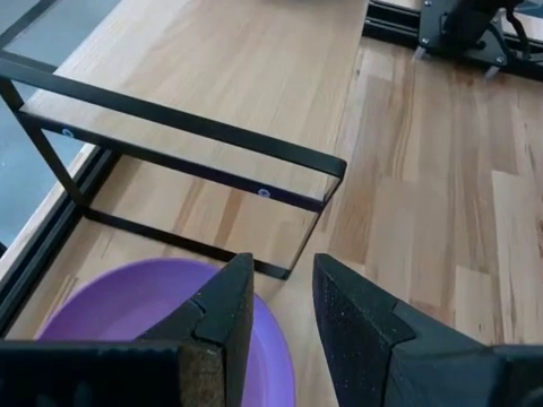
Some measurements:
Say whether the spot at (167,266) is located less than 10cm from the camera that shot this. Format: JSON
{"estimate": false}
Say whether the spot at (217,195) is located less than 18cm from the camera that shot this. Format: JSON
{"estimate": false}
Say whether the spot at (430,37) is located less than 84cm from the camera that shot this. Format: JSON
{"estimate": true}
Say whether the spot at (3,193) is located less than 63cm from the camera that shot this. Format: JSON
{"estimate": false}
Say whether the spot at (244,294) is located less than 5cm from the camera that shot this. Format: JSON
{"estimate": false}
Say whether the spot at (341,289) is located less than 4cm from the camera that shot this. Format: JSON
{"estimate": false}
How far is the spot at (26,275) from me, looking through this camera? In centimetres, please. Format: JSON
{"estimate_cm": 29.6}
